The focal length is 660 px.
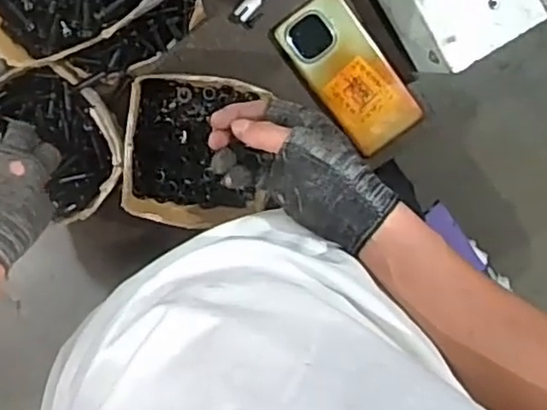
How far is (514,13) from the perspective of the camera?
0.630 metres

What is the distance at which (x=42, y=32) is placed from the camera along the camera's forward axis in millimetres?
518

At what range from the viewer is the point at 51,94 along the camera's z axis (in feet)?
1.977

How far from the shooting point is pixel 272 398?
1.192 feet

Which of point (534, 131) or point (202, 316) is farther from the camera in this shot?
point (534, 131)

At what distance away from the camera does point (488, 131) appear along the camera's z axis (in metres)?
1.442

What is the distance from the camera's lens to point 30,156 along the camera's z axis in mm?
547

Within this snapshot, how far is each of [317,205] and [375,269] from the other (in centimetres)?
6.4

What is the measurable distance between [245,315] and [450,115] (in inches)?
43.46

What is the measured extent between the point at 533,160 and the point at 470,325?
1086 millimetres

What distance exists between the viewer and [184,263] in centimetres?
50.6

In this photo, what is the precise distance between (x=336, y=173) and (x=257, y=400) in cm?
18.7

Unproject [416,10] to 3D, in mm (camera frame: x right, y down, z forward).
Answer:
(131, -183, 622)

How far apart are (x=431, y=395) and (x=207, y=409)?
119mm

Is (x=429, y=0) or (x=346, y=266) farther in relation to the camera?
(x=429, y=0)

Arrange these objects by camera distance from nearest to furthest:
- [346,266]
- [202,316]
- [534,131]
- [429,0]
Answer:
[202,316] < [346,266] < [429,0] < [534,131]

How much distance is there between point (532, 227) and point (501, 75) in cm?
34.7

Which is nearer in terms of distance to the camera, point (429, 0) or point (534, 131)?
point (429, 0)

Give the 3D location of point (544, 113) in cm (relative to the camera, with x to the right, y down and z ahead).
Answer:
(55.2, -19.5, 142.9)

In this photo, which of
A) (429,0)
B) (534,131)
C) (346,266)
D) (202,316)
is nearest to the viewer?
(202,316)

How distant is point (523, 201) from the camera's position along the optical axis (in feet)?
4.890

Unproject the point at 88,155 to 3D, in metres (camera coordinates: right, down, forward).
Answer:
(-0.185, -0.050, 0.635)

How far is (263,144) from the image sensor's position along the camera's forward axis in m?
0.510
